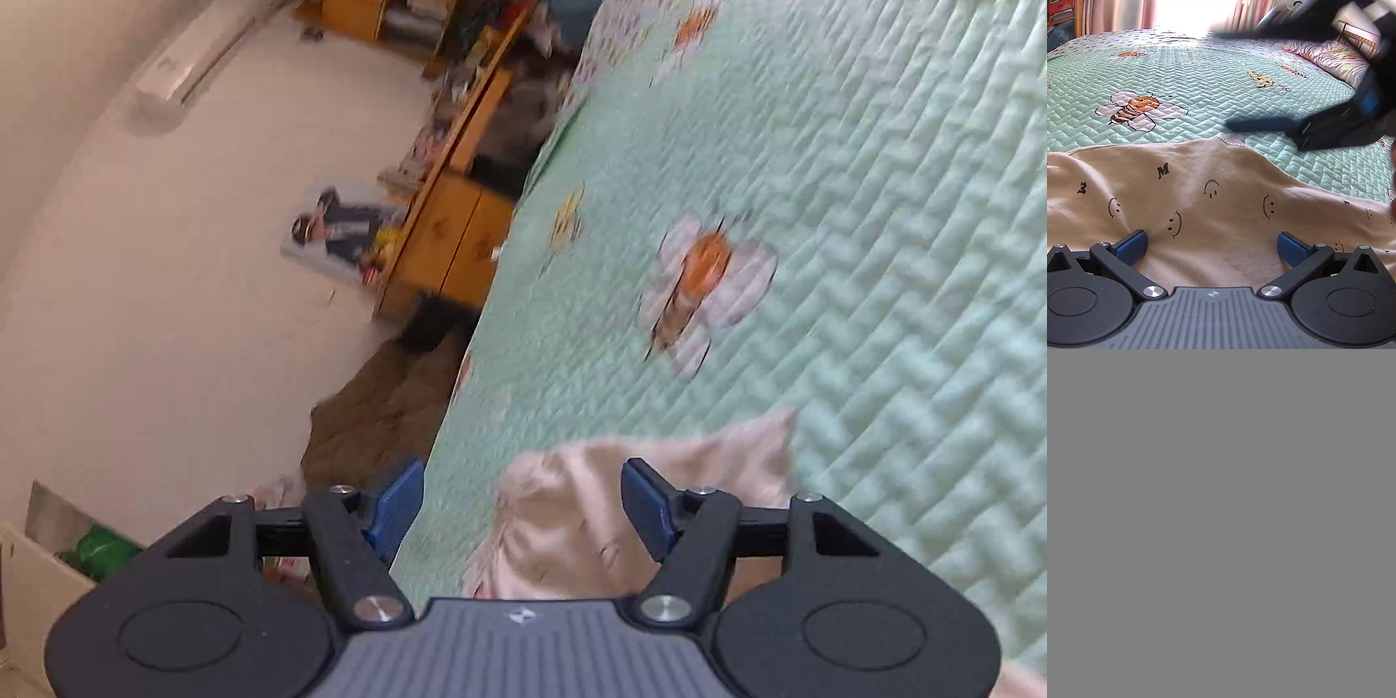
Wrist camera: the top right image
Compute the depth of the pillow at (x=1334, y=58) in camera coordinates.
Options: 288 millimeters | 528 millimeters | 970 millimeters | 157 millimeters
970 millimeters
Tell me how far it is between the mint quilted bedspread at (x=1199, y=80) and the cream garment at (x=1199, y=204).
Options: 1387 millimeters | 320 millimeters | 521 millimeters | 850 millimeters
320 millimeters
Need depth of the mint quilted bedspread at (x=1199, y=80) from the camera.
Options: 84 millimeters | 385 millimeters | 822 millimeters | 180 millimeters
385 millimeters
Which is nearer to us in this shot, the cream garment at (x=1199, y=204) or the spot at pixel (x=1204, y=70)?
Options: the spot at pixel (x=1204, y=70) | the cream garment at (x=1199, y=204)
the cream garment at (x=1199, y=204)
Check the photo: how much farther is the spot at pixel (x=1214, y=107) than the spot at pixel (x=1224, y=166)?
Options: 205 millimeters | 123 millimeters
123 millimeters
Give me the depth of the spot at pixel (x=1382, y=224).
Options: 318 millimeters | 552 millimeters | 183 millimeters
183 millimeters
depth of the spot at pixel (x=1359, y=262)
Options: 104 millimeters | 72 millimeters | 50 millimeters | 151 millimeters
72 millimeters
